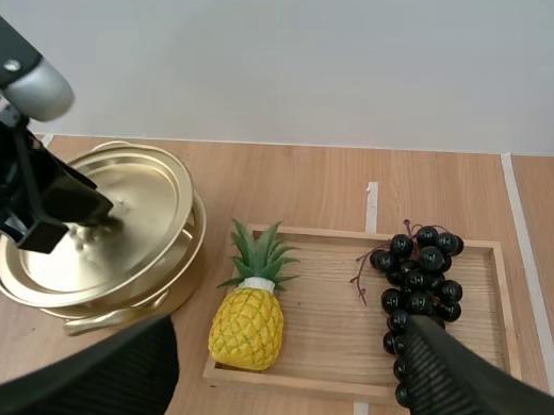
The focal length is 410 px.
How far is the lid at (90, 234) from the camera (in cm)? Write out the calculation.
Actual size ≈ 17.1 cm
Opposite edges: (23, 302), (170, 155)
Size in pixels = √((170 - 23)² + (302 - 155)²) = 208 px
Distance from the camera = focal length × actual size / size in pixels = 410 × 17.1 / 208 = 33.7 cm
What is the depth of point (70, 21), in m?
0.427
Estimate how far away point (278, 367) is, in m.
0.361
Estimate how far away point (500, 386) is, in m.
0.075
